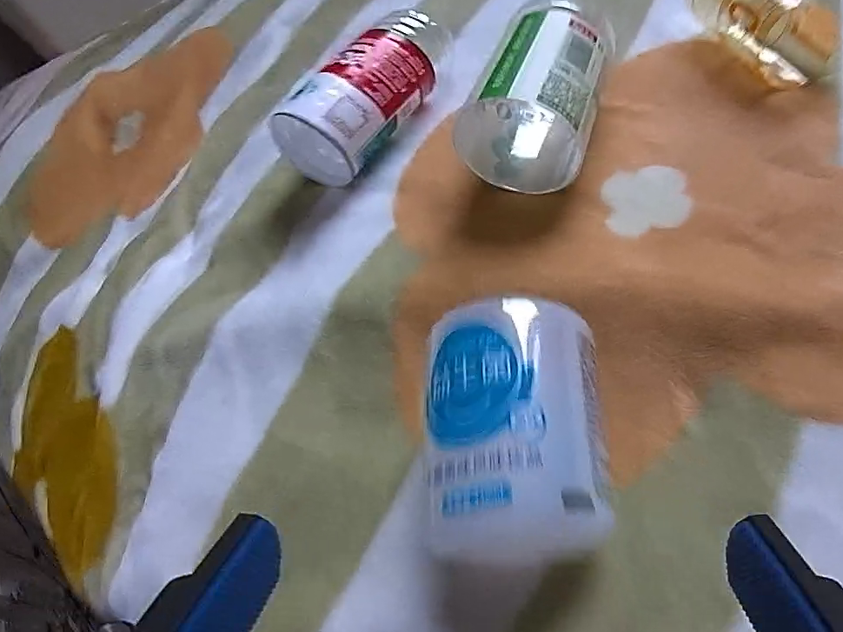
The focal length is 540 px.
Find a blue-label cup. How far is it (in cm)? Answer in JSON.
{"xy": [512, 428], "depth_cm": 14.3}
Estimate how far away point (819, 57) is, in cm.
21.3
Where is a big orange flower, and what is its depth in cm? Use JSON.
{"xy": [742, 262], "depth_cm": 19.6}
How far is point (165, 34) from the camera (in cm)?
47.3
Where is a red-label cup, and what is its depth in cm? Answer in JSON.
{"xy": [360, 97], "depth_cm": 26.0}
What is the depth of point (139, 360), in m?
0.276
